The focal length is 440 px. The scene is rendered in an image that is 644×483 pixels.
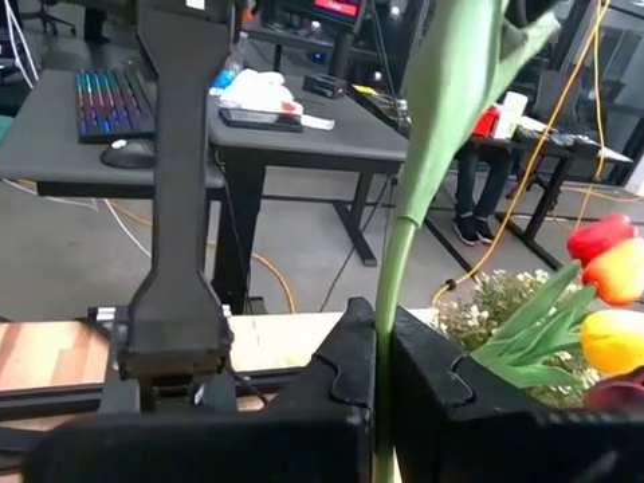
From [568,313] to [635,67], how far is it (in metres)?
4.984

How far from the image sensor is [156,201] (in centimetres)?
34.3

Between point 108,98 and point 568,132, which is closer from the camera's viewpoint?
point 108,98

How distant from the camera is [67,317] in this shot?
162.5 cm

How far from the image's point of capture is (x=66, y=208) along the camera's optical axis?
7.341ft

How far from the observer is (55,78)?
3.521 feet

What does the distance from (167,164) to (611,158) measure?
277.5 centimetres

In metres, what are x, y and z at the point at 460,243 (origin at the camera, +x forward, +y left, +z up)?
(2.793, -0.905, -0.013)

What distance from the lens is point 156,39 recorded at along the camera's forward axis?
1.060ft

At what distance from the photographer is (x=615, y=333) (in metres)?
0.213

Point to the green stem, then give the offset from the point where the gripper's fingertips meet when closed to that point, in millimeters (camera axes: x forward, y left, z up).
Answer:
[389, 290], offset (-19, 1, 8)

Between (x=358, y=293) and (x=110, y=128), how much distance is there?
1500mm

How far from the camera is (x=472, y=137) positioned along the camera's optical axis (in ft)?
6.943

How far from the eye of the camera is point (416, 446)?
71 mm

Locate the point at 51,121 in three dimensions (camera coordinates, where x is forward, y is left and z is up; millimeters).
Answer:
(854, 520, 231)

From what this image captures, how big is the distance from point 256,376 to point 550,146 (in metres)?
2.408

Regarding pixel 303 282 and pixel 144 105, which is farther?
pixel 303 282

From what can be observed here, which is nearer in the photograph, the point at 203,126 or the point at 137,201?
the point at 203,126
